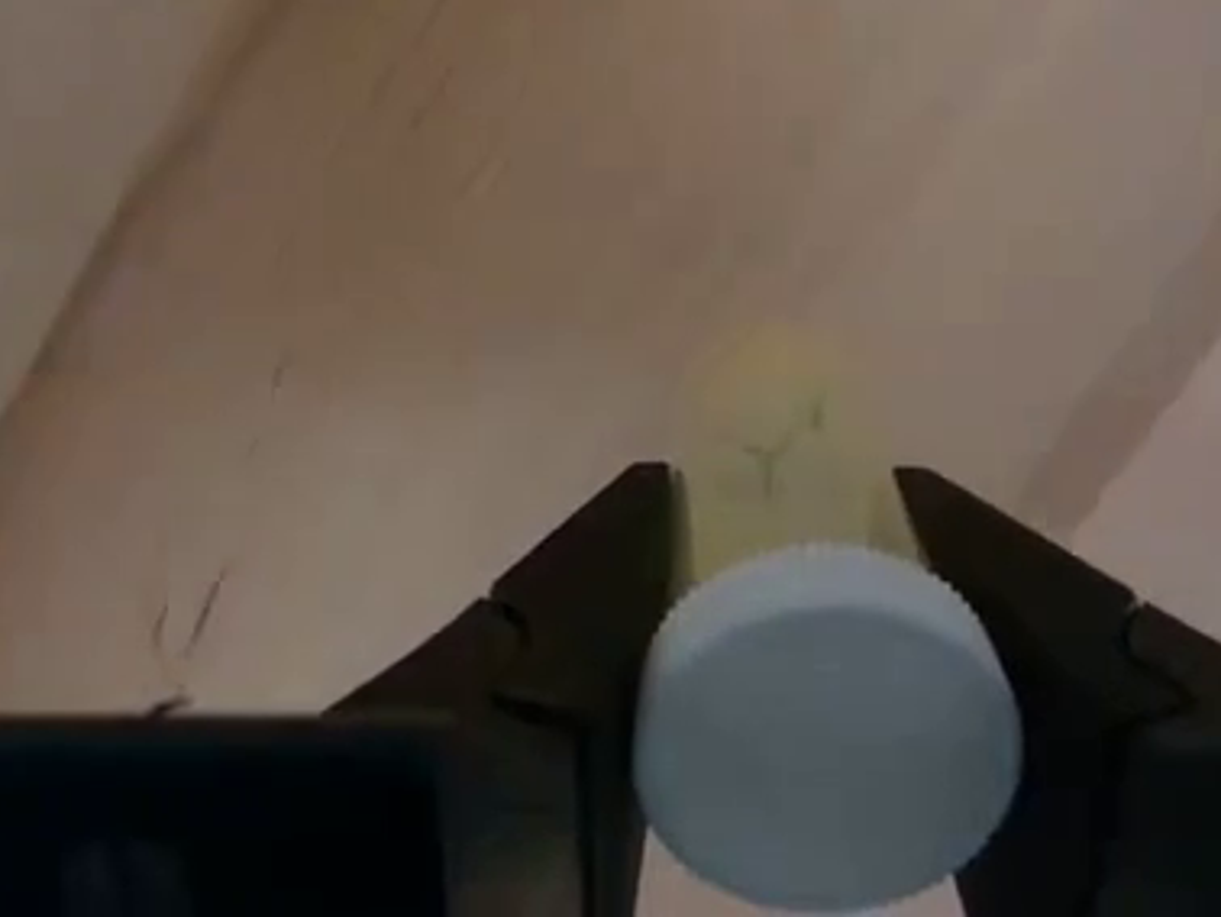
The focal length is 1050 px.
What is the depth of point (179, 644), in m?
0.134
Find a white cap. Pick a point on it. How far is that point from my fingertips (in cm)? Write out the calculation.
Where the fingertips would meet: pixel (788, 528), depth: about 11.0 cm
White cap: pixel (831, 724), depth: about 6.9 cm
Forward = object depth - fingertip depth = 6.9 - 11.0 = -4.1 cm
Right of the fingertips: about -0.1 cm
Down from the fingertips: about 0.6 cm
Total distance = sqrt(forward^2 + right^2 + down^2) = sqrt((-4.1)^2 + (-0.1)^2 + 0.6^2) = 4.1 cm
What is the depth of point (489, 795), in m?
0.045
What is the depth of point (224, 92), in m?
0.116
